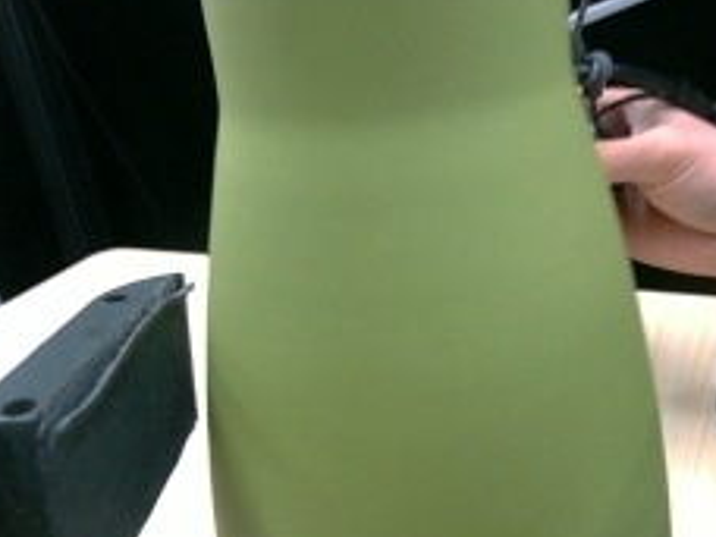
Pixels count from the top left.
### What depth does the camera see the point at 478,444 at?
0.07 m

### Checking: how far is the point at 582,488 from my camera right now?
0.07 m

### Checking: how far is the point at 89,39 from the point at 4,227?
0.45 m

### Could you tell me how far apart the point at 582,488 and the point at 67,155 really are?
1.60 m

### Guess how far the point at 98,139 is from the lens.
1.53 m

